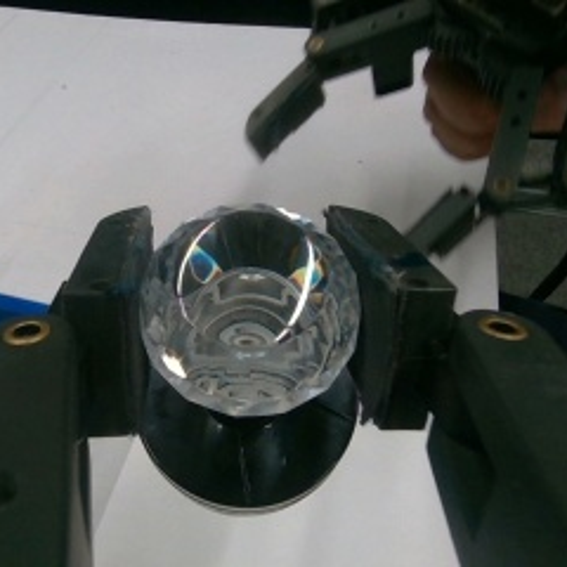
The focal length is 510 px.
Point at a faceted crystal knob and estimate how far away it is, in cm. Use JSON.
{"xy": [249, 305], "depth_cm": 9.4}
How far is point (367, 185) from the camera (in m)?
0.33
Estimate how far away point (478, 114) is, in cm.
20.4
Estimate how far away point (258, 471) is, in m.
0.09
